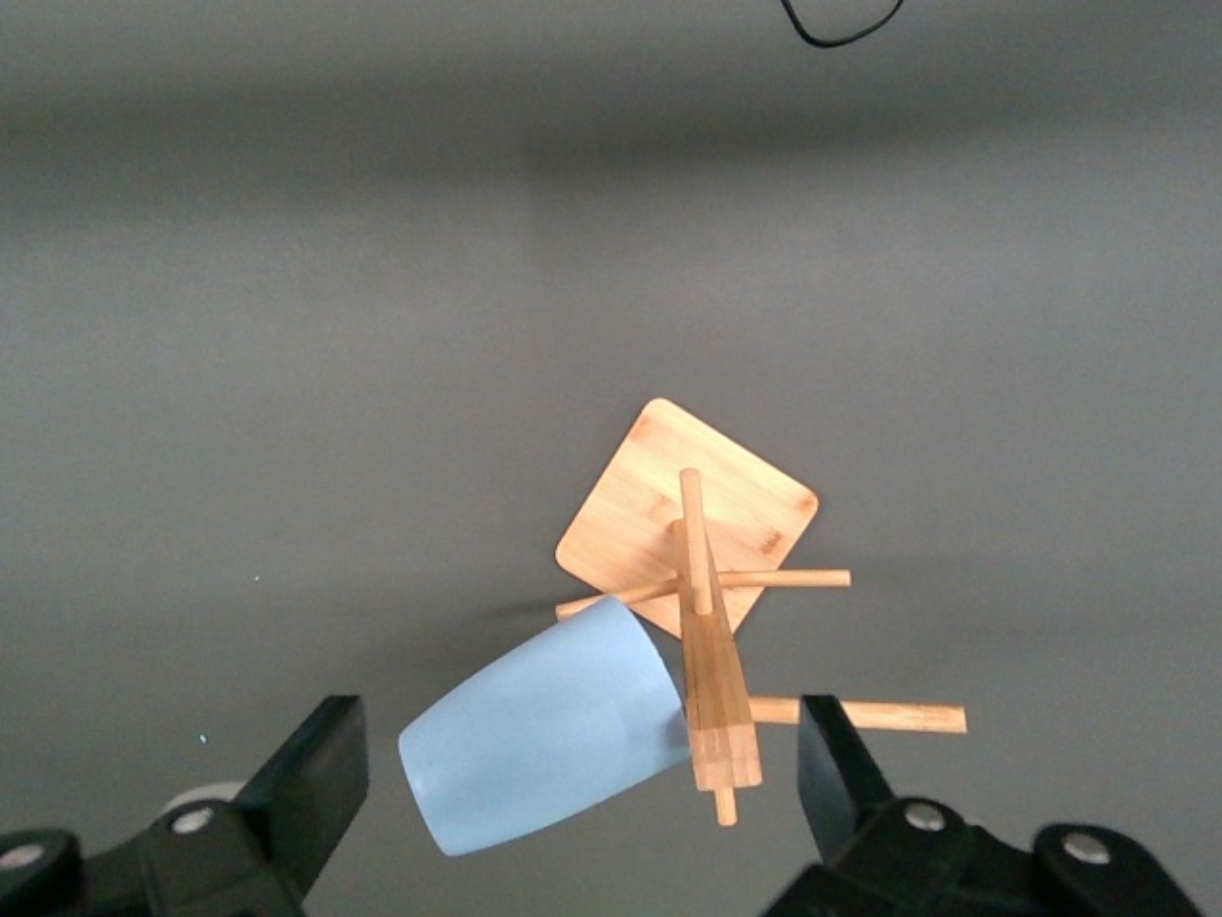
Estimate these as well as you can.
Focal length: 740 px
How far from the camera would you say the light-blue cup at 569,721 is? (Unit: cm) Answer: About 28.6 cm.
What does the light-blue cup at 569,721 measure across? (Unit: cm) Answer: About 6.8 cm.
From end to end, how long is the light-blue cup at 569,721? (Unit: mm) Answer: About 106 mm.
